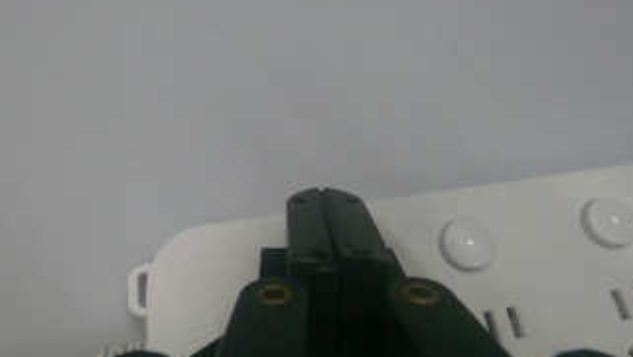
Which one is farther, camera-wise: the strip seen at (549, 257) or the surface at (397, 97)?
The surface at (397, 97).
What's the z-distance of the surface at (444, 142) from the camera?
6.7 inches.
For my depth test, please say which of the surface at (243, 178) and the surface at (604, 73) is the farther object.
The surface at (604, 73).
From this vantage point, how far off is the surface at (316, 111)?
6.7 inches.
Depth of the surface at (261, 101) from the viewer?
6.7 inches.
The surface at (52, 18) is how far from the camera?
7.0 inches.
